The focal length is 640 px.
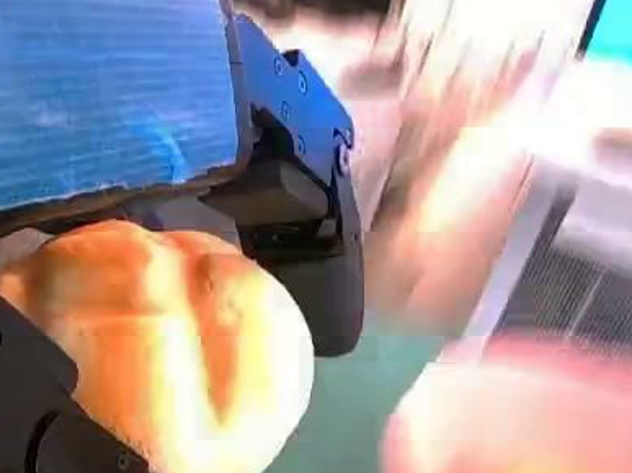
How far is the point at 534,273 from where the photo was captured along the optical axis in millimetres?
1313

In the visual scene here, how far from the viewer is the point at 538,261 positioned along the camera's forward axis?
1305 millimetres

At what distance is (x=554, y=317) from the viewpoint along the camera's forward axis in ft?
4.38

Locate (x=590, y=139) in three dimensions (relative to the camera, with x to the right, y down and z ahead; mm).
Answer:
(429, -151, 1075)

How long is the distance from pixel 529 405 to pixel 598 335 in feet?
3.69

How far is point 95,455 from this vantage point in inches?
3.45

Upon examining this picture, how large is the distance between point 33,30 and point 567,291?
1.35 meters

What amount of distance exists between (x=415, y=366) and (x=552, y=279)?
0.97 meters

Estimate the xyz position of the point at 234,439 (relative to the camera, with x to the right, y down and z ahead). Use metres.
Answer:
(-0.014, 0.035, 0.109)

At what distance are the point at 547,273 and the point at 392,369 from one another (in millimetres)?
981

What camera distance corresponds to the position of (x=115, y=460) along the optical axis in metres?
0.09

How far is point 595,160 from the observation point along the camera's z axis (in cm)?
108.3

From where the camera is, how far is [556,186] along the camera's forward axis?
3.926 feet

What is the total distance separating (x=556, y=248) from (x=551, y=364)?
1036 millimetres

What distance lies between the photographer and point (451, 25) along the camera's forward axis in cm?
158.5

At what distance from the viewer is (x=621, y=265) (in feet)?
3.98

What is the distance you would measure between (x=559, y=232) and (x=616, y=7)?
38.6cm

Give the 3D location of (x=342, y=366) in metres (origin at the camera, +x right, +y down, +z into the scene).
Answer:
(0.016, 0.081, 0.400)
